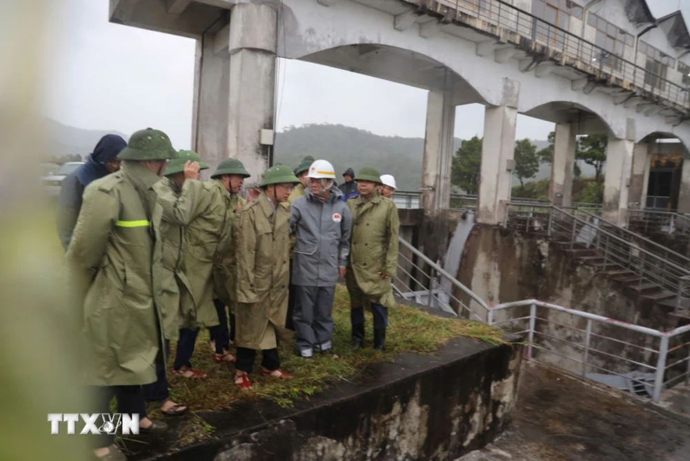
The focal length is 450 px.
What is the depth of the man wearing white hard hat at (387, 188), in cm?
513.3
